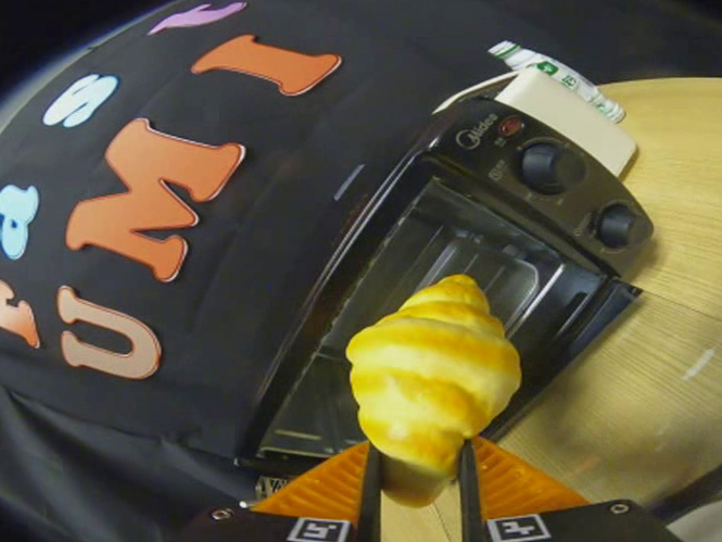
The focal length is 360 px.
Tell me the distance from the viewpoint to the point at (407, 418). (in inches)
About 4 inches from the camera.
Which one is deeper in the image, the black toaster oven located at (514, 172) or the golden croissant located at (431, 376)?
The black toaster oven is the farther one.
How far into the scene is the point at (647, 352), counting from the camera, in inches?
Depth: 7 inches.
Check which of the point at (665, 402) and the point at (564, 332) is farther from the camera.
That would be the point at (564, 332).
